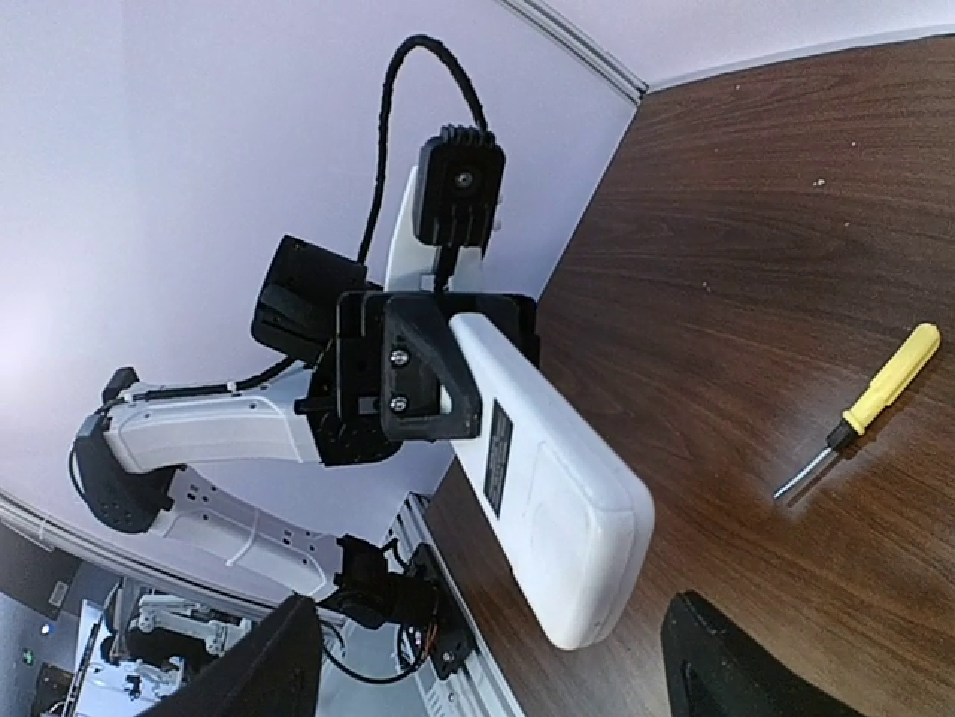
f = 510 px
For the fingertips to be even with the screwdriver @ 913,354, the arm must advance 0.144 meters.
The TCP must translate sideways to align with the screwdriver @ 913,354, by 0.251 meters to the right.
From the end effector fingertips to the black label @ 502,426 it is 0.070 meters.
